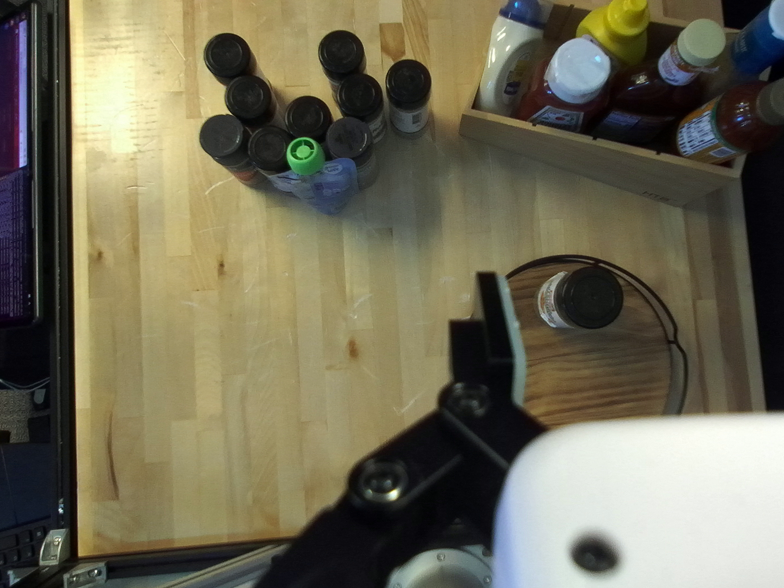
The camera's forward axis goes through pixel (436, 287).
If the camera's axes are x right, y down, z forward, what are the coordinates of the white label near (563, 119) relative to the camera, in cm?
(12.8, -16.7, 57.7)
